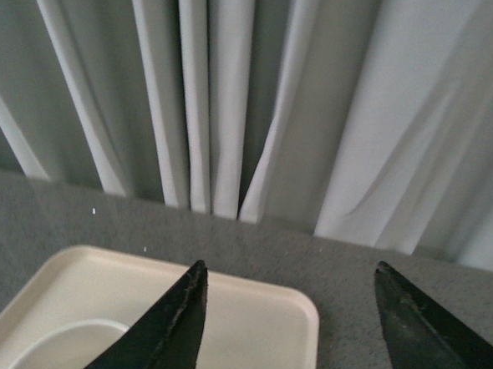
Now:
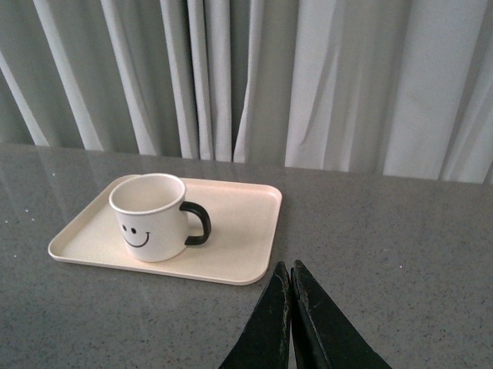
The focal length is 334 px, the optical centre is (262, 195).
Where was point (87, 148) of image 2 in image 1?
[27, 173]
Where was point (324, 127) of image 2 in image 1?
[392, 199]
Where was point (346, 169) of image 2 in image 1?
[409, 252]
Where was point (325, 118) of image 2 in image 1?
[397, 188]
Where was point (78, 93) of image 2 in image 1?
[1, 100]
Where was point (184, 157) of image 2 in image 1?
[167, 204]
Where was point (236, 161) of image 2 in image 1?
[243, 220]
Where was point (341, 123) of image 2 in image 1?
[419, 194]
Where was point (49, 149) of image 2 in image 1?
out of view
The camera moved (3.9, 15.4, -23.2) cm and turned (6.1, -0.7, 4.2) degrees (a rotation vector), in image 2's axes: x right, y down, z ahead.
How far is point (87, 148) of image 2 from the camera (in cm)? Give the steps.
Same point in image 1: (27, 173)
Lens distortion: small
With the camera's turn undone = (27, 173) rotated by (-6.1, 0.7, -4.2) degrees = (33, 226)
Disparity in y = 226 - 148 = 78 px
Pixels from centre = 226 - 195 = 31 px
Depth = (focal length * move down - pixels from centre * move ahead) / disparity = (334 * 15.4 - 31 * (-23.2)) / 78 = (5143.6 - (-719.2)) / 78 = 5862.8 / 78 = 75.2 cm
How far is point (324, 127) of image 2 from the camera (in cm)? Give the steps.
Same point in image 1: (392, 199)
Lens distortion: small
With the camera's turn undone = (392, 199) rotated by (-6.1, 0.7, -4.2) degrees = (399, 225)
Disparity in y = 225 - 127 = 98 px
Pixels from centre = 225 - 195 = 30 px
Depth = (focal length * move down - pixels from centre * move ahead) / disparity = (334 * 15.4 - 30 * (-23.2)) / 98 = (5143.6 - (-696)) / 98 = 5839.6 / 98 = 59.6 cm
